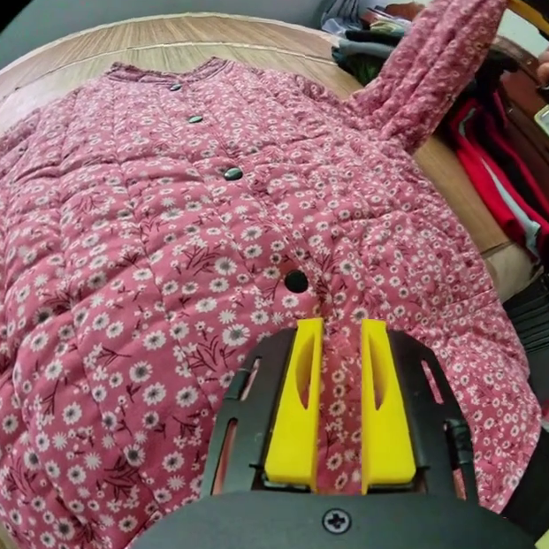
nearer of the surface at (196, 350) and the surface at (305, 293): the surface at (196, 350)
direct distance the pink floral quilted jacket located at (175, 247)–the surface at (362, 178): 245 millimetres
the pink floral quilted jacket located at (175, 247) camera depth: 182 millimetres
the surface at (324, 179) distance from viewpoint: 279 millimetres
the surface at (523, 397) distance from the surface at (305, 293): 291 millimetres
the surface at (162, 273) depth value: 169 millimetres
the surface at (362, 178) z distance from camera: 306 millimetres
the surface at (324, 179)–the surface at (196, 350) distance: 227 millimetres
